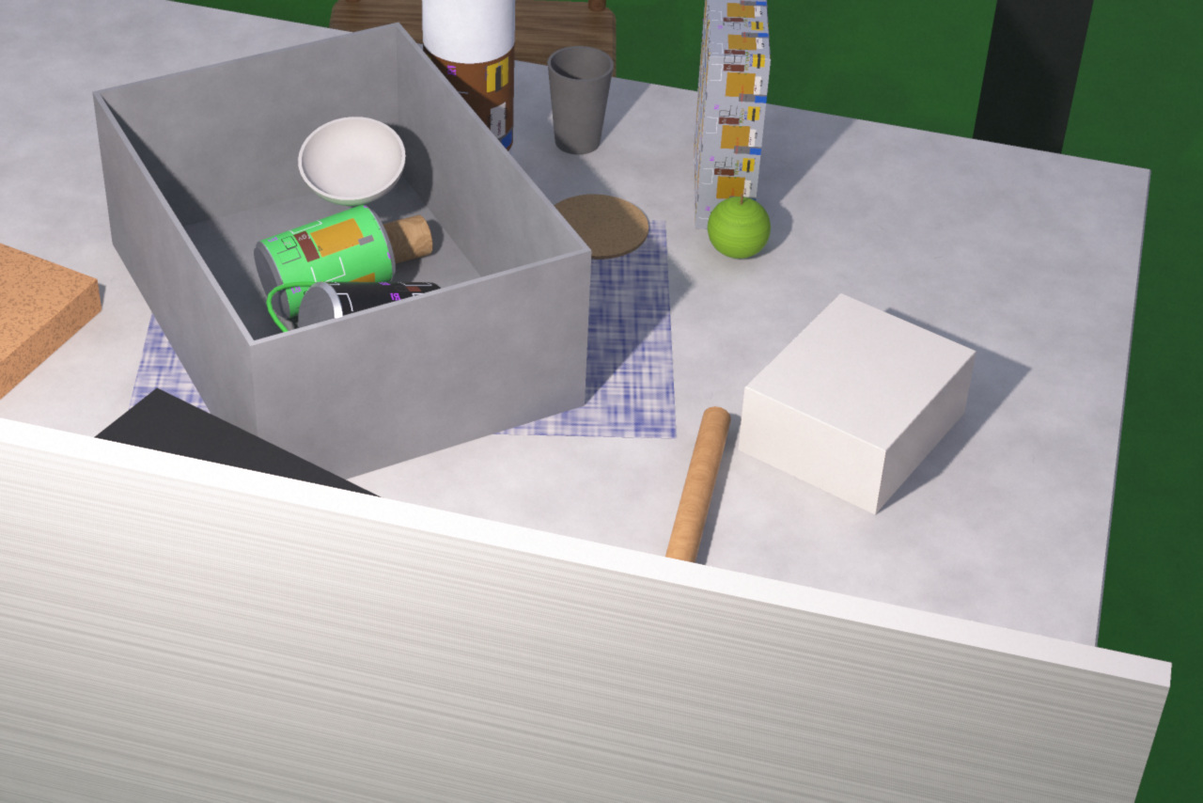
The segment joining the box located at 730,102 and the coaster located at 605,224 has a length of 0.2 meters.
The segment joining the bowl located at 351,161 and the cup located at 579,97 has a length of 0.3 meters.
The segment joining the spot at pixel 239,336 and the spot at pixel 720,124 has a length of 0.6 meters.
The segment joining the spot at pixel 248,701 and the spot at pixel 704,29 has a length of 0.9 meters.
The segment joining the spot at pixel 3,239 and the spot at pixel 866,246 has a length of 0.8 meters.
The cup located at 579,97 sits 2.2 meters from the camera.
The range from the camera to the coaster located at 605,224 is 2.1 meters.
